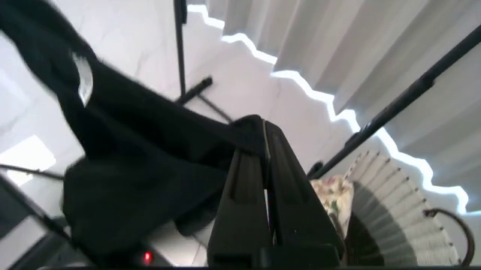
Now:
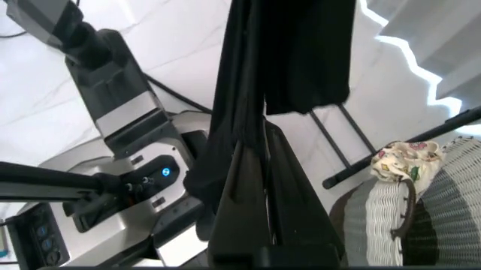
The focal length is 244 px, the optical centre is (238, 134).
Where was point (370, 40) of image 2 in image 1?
[268, 78]
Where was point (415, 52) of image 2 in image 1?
[306, 79]
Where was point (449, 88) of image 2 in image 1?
[343, 103]
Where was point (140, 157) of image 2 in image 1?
out of view
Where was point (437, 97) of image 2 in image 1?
[336, 113]
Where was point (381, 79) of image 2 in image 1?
[287, 110]
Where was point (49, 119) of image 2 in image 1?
out of view
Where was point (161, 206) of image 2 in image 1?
out of view
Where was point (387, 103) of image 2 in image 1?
[299, 129]
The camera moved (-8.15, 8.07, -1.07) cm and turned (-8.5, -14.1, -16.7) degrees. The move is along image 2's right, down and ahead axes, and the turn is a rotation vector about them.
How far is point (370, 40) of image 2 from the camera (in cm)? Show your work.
Match in image 1: (268, 78)
Lens distortion: small
Without the rotation = (268, 78) rotated by (8.5, 14.1, 16.7) degrees = (357, 55)
Disparity in y = 55 - 40 = 15 px
Pixels from centre = 55 - 134 = -79 px
Depth = (focal length * move down - pixels from centre * move ahead) / disparity = (244 * 8.07 - (-79) * (-1.07)) / 15 = (1969.08 - 84.53) / 15 = 1884.55 / 15 = 125.6 cm
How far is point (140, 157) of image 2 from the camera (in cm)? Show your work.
Match in image 1: out of view, so can't triangulate
Depth ≈ 52.7 cm
